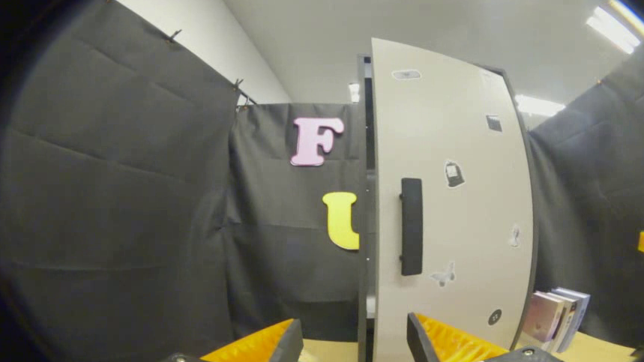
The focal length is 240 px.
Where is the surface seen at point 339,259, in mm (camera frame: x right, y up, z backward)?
(77, -407, -1038)

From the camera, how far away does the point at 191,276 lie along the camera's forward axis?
31.89 inches

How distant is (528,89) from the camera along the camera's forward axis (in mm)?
1810

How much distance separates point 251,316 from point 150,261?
1.903 ft

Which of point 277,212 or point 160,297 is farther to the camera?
point 277,212

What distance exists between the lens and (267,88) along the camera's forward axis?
2.469 meters

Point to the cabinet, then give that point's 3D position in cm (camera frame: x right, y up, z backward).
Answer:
[363,220], at (7.1, -7.7, -40.0)

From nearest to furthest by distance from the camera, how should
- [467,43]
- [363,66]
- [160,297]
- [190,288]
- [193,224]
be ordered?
[363,66], [160,297], [190,288], [193,224], [467,43]

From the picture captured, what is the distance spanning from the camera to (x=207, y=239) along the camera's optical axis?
3.152 ft

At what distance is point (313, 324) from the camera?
37.18 inches

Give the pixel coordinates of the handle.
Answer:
(411, 225)

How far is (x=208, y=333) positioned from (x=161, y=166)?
0.819 m

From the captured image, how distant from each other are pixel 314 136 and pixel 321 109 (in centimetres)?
22.6

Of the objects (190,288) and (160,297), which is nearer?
(160,297)

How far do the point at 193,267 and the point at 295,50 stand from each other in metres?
2.506

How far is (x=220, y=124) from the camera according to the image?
1.167 metres

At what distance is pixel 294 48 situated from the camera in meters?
2.247

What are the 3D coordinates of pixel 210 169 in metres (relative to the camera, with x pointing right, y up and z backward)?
(-0.537, 0.070, -1.064)

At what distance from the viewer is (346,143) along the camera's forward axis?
1283mm
